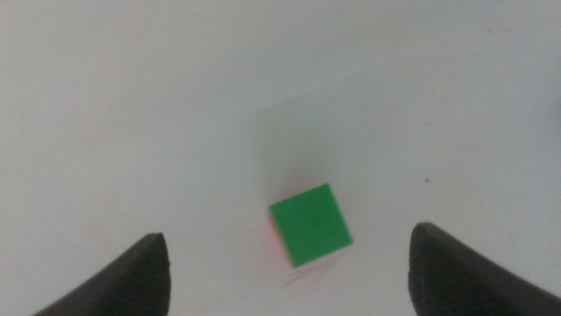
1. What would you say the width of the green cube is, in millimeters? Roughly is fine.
47
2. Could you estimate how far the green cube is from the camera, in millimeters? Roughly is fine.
285
